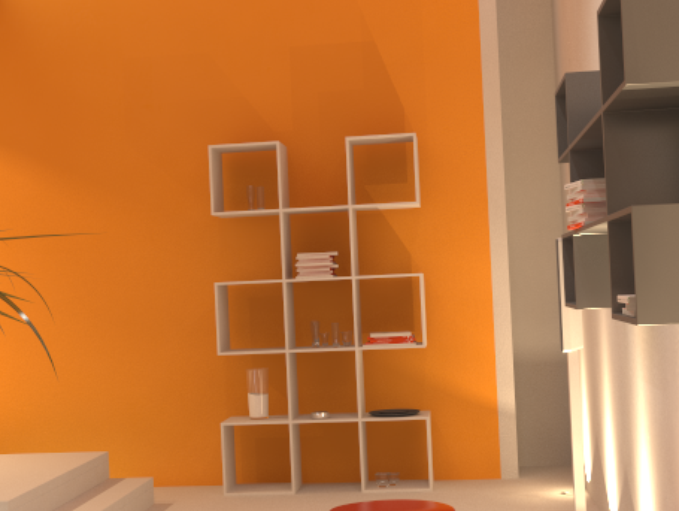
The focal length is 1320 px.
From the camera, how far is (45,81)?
8043 mm

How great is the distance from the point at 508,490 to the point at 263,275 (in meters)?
1.90

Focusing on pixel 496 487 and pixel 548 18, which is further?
pixel 548 18

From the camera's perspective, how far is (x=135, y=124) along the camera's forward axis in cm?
799

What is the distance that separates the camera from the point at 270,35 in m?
7.93

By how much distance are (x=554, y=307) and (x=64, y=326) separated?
3012 millimetres

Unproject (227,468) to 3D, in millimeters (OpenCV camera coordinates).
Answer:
(-645, 1224, 7582)

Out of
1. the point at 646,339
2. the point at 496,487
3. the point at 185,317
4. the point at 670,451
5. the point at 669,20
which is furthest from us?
the point at 185,317

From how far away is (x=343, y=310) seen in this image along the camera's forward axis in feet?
25.8

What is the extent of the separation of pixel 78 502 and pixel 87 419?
5.01 feet

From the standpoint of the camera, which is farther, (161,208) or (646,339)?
(161,208)

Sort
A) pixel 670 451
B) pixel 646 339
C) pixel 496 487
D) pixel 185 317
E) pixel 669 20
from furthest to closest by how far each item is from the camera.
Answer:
1. pixel 185 317
2. pixel 496 487
3. pixel 646 339
4. pixel 670 451
5. pixel 669 20

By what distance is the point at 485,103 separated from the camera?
25.6 feet

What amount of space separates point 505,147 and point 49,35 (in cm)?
289

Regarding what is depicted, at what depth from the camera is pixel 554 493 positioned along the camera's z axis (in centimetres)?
717

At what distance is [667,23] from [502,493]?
465 cm

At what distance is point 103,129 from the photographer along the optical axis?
8008 millimetres

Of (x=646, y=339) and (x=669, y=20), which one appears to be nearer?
(x=669, y=20)

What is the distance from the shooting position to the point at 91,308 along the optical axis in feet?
26.2

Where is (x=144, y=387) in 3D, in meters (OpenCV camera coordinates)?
(-1.19, 0.80, 7.96)

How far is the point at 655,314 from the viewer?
9.65 feet

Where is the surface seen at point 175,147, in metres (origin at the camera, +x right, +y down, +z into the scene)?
(-0.99, -0.65, 7.97)

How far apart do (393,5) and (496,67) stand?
2.34 ft
